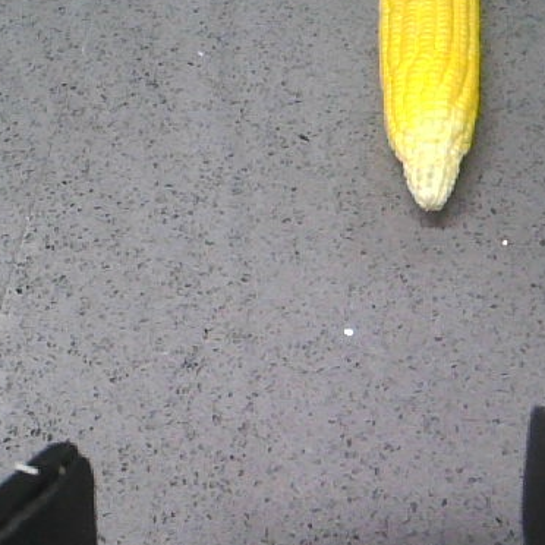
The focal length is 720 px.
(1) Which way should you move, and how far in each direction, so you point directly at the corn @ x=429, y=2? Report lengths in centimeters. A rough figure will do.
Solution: Go 6 cm to the right and 8 cm up.
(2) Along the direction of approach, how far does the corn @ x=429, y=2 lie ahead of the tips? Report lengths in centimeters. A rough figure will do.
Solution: It's 28 cm.
